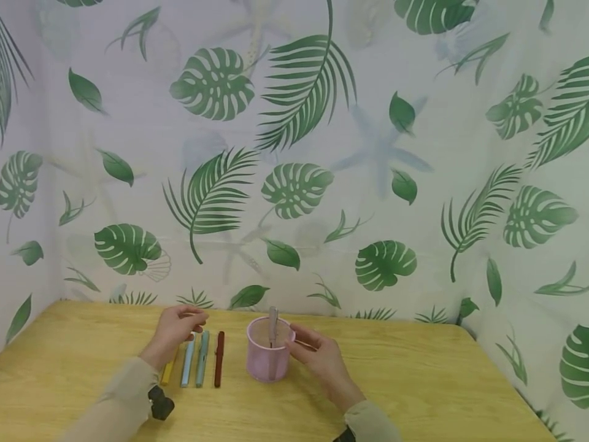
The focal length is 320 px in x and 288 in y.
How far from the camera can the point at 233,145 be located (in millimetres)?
607

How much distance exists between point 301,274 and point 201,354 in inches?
11.18

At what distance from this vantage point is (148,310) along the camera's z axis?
73.1cm

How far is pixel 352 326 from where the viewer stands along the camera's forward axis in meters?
0.766

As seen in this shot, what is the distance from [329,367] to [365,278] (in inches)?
11.46

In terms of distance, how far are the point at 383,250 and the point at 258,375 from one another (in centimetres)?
38.7

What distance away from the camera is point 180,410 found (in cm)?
51.1

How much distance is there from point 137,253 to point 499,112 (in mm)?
779

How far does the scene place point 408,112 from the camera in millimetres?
618

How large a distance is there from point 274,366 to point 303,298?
204 millimetres

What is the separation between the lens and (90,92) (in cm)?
53.6

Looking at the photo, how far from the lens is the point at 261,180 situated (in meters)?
0.639

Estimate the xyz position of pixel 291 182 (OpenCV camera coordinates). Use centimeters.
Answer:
(-0.6, -8.5, 63.6)

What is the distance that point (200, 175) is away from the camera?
62.5 cm

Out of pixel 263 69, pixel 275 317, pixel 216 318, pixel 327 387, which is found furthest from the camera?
pixel 216 318

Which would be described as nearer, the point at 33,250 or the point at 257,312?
the point at 33,250

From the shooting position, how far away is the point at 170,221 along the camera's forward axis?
2.176 ft

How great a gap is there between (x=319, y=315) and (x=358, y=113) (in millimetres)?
517

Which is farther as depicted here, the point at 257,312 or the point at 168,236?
the point at 257,312

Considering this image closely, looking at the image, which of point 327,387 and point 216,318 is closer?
point 327,387

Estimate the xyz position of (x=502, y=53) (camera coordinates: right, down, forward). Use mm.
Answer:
(348, -314, 575)

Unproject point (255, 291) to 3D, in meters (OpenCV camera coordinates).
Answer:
(-0.095, 0.187, 0.751)

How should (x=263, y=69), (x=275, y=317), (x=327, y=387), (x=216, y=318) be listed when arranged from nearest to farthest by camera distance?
(x=327, y=387)
(x=263, y=69)
(x=275, y=317)
(x=216, y=318)
